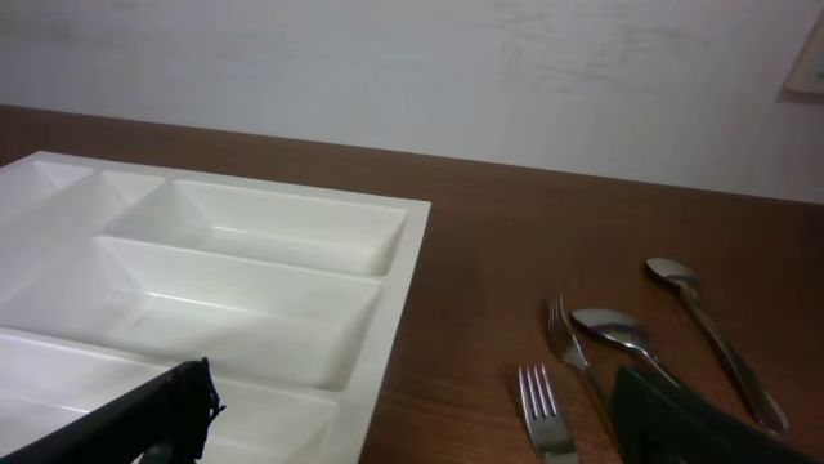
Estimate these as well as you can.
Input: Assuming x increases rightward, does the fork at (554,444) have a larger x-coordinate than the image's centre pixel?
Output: Yes
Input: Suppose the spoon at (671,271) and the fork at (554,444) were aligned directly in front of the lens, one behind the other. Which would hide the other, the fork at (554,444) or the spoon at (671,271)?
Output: The fork
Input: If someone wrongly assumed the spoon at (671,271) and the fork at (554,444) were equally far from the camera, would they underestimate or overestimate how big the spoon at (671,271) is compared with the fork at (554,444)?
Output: Underestimate
